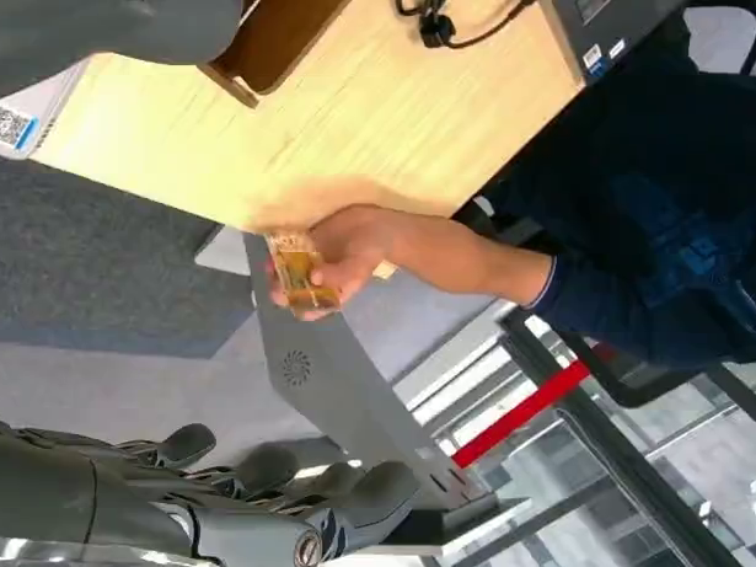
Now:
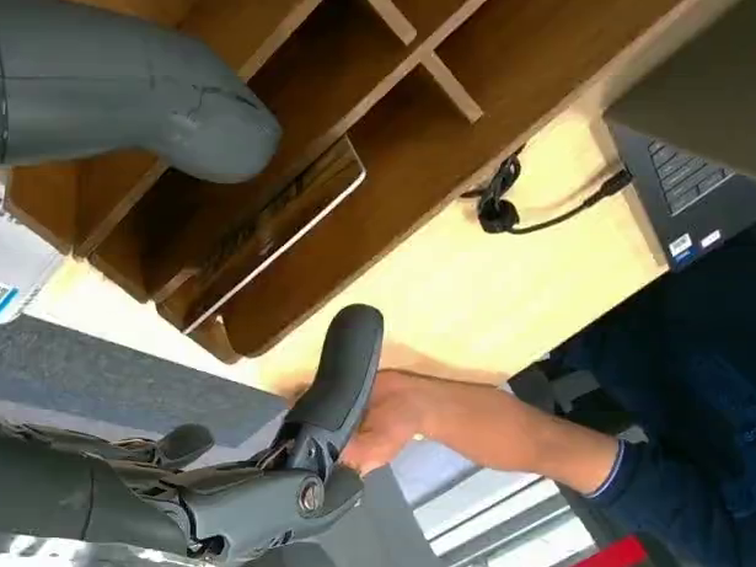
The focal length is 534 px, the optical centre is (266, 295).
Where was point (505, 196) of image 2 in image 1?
[442, 11]
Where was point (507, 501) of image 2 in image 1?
[464, 372]
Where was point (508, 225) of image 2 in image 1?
[446, 37]
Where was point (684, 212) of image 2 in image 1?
[594, 19]
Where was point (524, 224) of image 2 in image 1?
[459, 38]
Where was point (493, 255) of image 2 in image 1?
[435, 78]
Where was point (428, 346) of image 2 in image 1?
[386, 177]
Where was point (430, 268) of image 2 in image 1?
[383, 94]
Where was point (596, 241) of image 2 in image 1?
[522, 59]
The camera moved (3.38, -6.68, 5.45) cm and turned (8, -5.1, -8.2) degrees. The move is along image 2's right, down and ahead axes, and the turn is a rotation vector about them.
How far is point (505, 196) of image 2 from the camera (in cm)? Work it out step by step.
In image 1: (442, 11)
Lens distortion: small
Without the rotation = (442, 11) rotated by (-8, 5.1, 8.2) degrees = (517, 122)
Shift in y = 122 - 196 = -74 px
Pixels from centre = 122 - 295 = -173 px
Depth = (focal length * move down - pixels from centre * move ahead) / shift = (534 * (-6.68) - (-173) * 5.45) / (-74) = (-3567.12 - (-942.85)) / (-74) = -2624.27 / (-74) = 35.5 cm
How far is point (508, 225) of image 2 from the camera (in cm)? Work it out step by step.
In image 1: (446, 37)
Lens distortion: small
Without the rotation = (446, 37) rotated by (-8, 5.1, 8.2) degrees = (519, 146)
Shift in y = 146 - 225 = -79 px
Pixels from centre = 146 - 295 = -149 px
Depth = (focal length * move down - pixels from centre * move ahead) / shift = (534 * (-6.68) - (-149) * 5.45) / (-79) = (-3567.12 - (-812.05)) / (-79) = -2755.07 / (-79) = 34.9 cm
